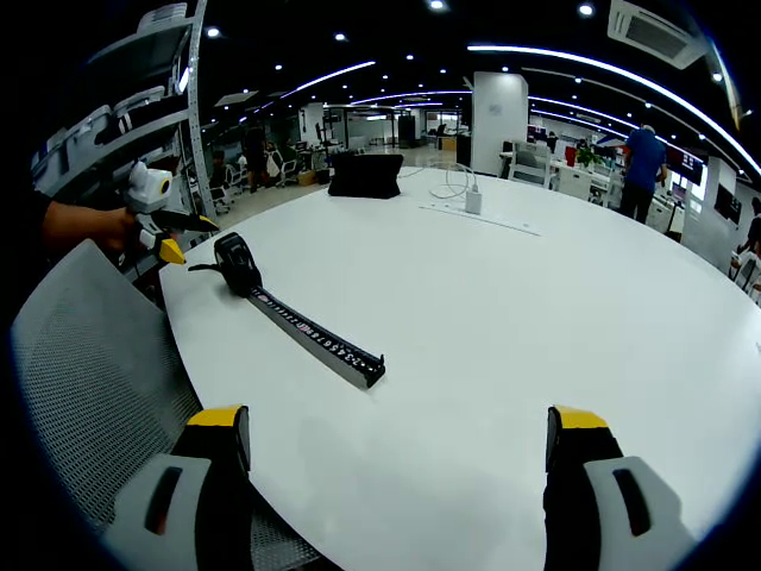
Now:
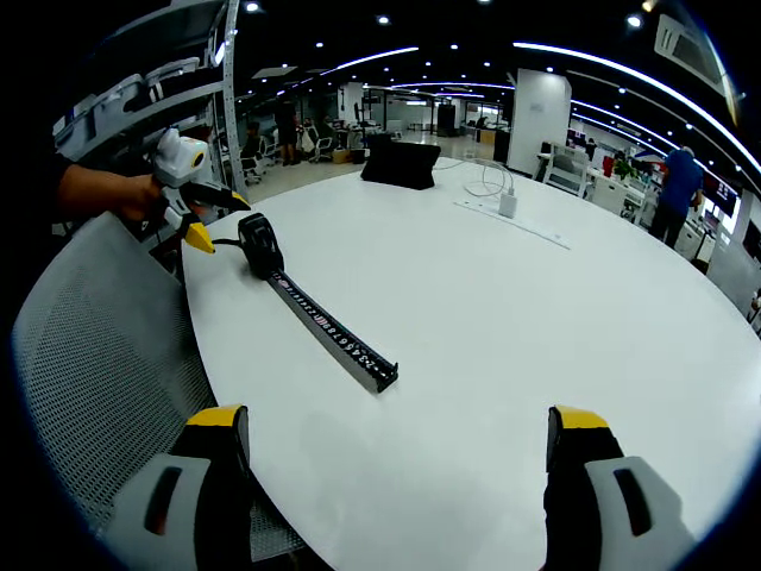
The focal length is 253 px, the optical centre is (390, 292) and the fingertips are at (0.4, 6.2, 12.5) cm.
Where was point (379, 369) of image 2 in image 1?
[366, 364]
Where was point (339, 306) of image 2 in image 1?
[320, 314]
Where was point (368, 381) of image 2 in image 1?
[357, 378]
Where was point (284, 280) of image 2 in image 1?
[264, 295]
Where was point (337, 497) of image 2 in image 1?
[336, 499]
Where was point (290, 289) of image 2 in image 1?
[270, 303]
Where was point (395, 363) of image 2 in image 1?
[380, 356]
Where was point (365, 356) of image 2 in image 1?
[351, 354]
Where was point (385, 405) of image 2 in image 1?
[377, 399]
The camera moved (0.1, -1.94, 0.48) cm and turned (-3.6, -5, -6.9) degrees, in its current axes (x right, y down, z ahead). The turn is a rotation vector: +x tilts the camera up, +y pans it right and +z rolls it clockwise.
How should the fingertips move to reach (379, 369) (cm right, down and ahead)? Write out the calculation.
Same point in image 1: (366, 364)
Lens distortion: small
Corrected for the turn = (366, 364) rotated by (3.6, 5, 6.9) degrees = (381, 345)
Shift in y = 345 − 369 = -24 px
Pixels from centre = 345 − 292 = 53 px
Depth = (focal length × move down − pixels from centre × move ahead) / shift = (253 × (-1.94) − 53 × 0.48) / (-24) = (-490.82 − 25.44) / (-24) = -516.26 / (-24) = 21.5 cm
Right of the camera ≈ -0.9 cm
Down from the camera ≈ 6.8 cm
From the fingertips = (right, down, depth) − fingertips = (-0.9, 6.8, 21.5) − (0.4, 6.2, 12.5) = (-1.3, 0.6, 9.0) cm
If I closed now, would that point be between the fingertips? no
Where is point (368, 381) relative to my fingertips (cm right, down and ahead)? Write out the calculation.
Same point in image 1: (357, 378)
Lens distortion: small
Corrected for the turn = (357, 378) rotated by (3.6, 5, 6.9) degrees = (371, 357)
Shift in y = 357 − 381 = -24 px
Pixels from centre = 357 − 292 = 65 px
Depth = (focal length × move down − pixels from centre × move ahead) / shift = (253 × (-1.94) − 65 × 0.48) / (-24) = (-490.82 − 31.2) / (-24) = -522.02 / (-24) = 21.8 cm
Right of the camera ≈ -2.0 cm
Down from the camera ≈ 8.1 cm
From the fingertips = (right, down, depth) − fingertips = (-2.0, 8.1, 21.8) − (0.4, 6.2, 12.5) = (-2.4, 1.9, 9.3) cm
If I closed now, would that point be between the fingertips? no
